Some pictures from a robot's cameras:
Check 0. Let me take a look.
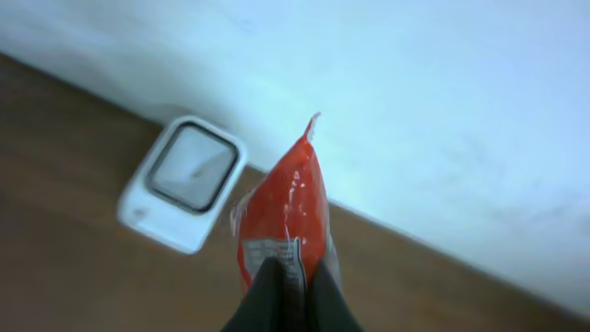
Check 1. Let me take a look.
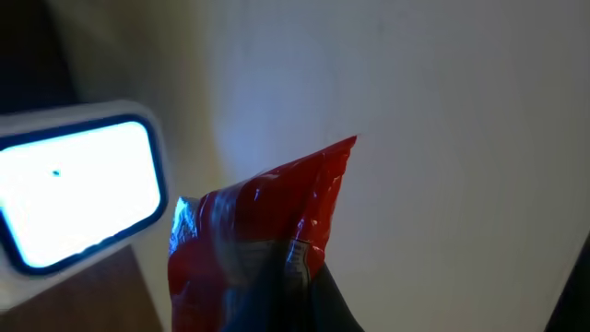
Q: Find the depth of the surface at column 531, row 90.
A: 16.9 cm
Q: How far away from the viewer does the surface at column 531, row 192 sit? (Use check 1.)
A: 19.1 cm
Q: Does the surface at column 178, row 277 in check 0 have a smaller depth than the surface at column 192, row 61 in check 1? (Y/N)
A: N
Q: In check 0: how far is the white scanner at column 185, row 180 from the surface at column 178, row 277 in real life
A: 10.9 cm
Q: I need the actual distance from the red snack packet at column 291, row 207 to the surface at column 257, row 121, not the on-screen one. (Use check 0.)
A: 27.8 cm
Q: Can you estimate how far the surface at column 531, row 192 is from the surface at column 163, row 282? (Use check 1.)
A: 33.6 cm
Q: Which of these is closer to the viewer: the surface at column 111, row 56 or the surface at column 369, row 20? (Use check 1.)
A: The surface at column 369, row 20
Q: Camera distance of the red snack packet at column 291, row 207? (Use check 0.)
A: 8.9 cm
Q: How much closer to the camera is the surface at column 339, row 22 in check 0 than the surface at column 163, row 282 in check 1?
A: 8.0 cm
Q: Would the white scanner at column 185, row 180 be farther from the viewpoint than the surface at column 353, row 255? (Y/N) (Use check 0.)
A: N
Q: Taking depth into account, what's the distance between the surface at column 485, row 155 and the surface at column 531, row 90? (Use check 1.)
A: 4.4 cm
